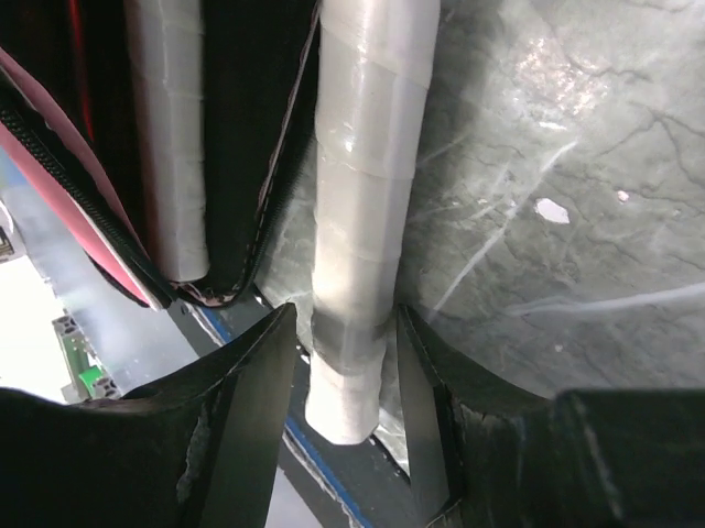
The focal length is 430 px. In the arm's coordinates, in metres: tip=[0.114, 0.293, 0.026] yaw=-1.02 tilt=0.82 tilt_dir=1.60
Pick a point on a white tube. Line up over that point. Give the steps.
White tube: pixel (378, 43)
Spot straight below the gripper: (345, 315)
Offset right in the image ≈ 0.020 m
Offset up in the image ≈ 0.085 m
Image right, in the arm's axes = (cos(yaw), sin(yaw)) = (cos(-1.02), sin(-1.02)) = (0.523, -0.852)
Image up, in the arm's axes = (-sin(yaw), cos(yaw)) = (0.852, 0.523)
Move = offset right * image right + offset up * image up = 0.020 * (0.523, -0.852) + 0.085 * (0.852, 0.523) = (0.083, 0.027) m
Goal = tip + move = (0.114, 0.293) + (0.083, 0.027) = (0.197, 0.320) m
Length of the move = sqrt(0.083^2 + 0.027^2) = 0.087 m
Lined up before moving (within 0.02 m)? 0.087 >= 0.02, so no
